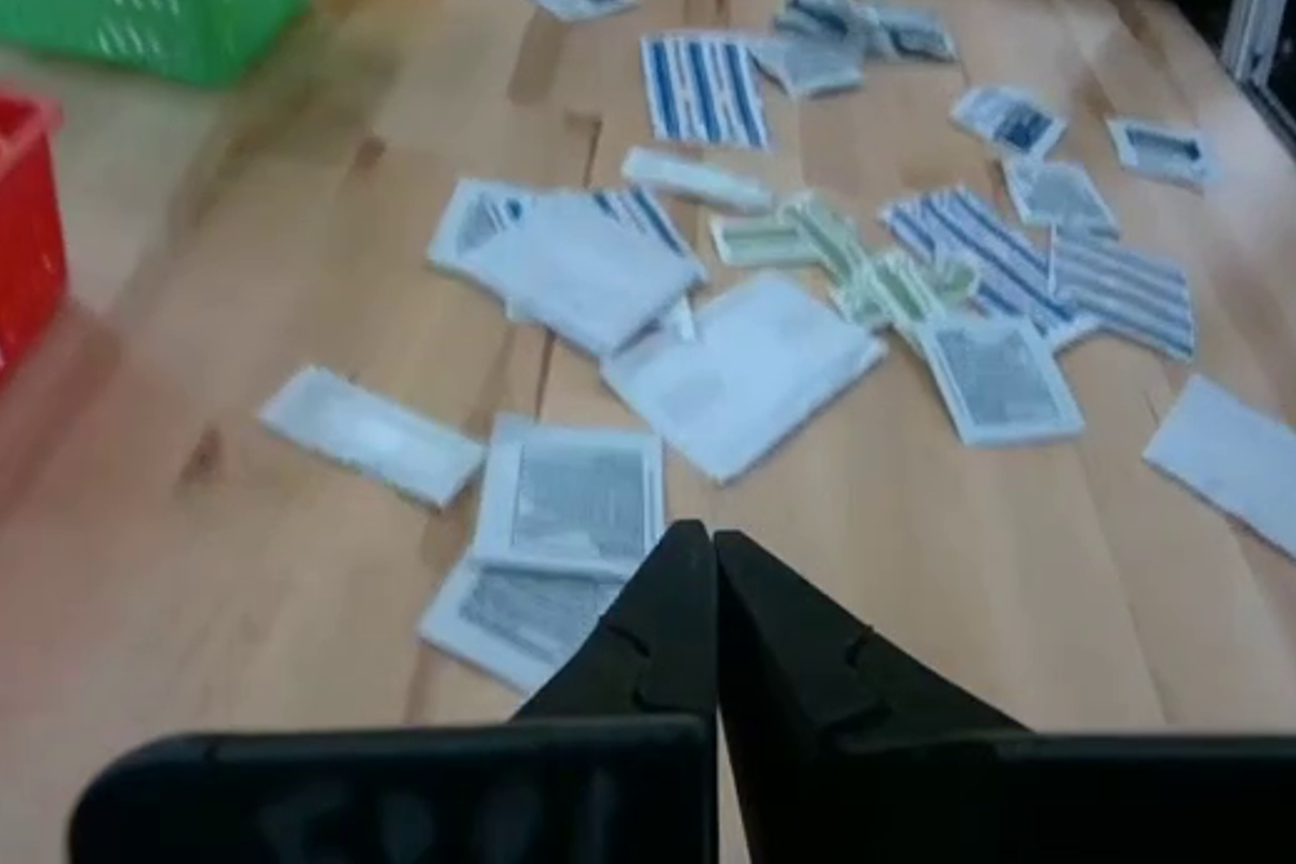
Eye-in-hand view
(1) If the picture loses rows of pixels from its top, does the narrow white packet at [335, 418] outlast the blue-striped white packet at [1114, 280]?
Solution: Yes
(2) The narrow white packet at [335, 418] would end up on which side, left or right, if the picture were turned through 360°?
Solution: Left
